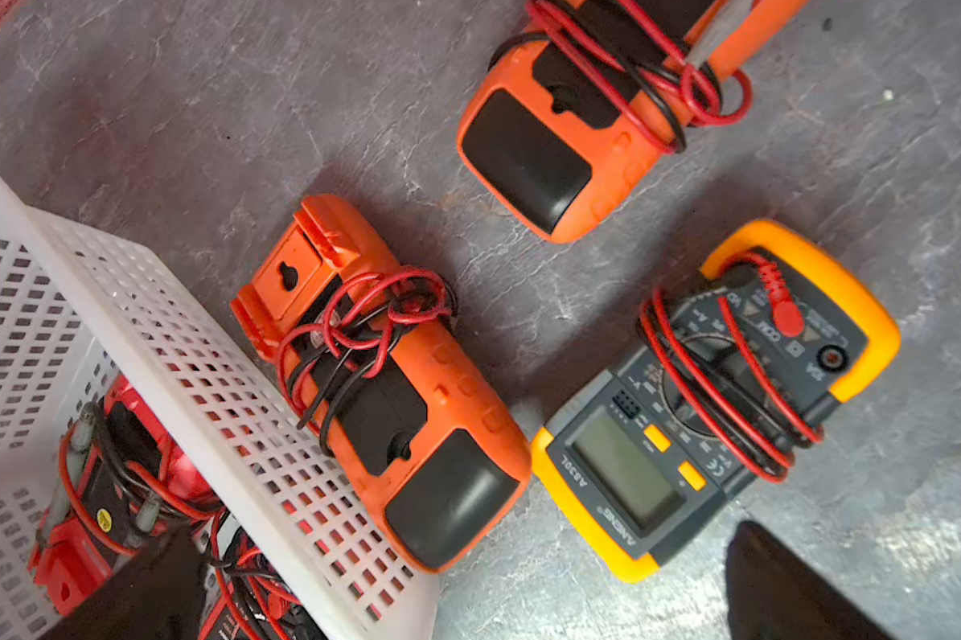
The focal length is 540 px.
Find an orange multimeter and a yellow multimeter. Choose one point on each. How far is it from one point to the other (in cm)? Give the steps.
Orange multimeter: pixel (424, 438), depth ≈ 23.0 cm
Yellow multimeter: pixel (697, 418), depth ≈ 20.6 cm
Offset in the image plane ≈ 10.7 cm
Depth offset = 23.0 - 20.6 = 2.4 cm
Straight-line distance = sqrt(offset in the image plane^2 + depth offset^2) = sqrt(10.7^2 + 2.4^2) = 11.0 cm
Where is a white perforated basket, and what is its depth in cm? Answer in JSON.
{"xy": [26, 305], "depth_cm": 34.2}
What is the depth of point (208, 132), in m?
0.347
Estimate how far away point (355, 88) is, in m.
0.308
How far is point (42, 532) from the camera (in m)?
0.317
